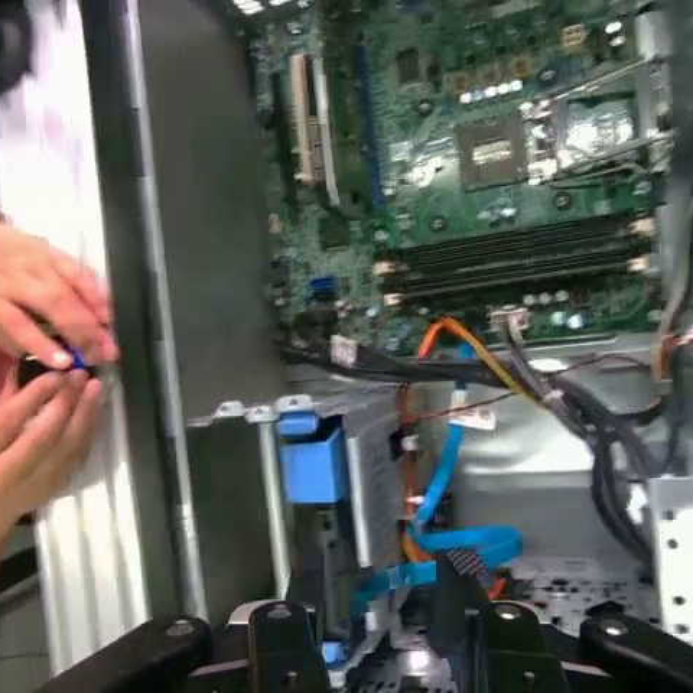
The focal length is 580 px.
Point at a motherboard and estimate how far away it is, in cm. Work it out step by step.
Location: (467, 150)
Edges: (268, 184), (666, 156)
Size in pixels = sqrt((666 - 268)^2 + (184 - 156)^2) = 399 px
Real size: about 24.5 cm
Depth = focal length * real size / size in pixels = 580 * 24.5 / 399 = 35.6 cm
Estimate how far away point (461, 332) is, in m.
0.348
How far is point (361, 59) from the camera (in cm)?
37.4
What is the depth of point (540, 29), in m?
0.337
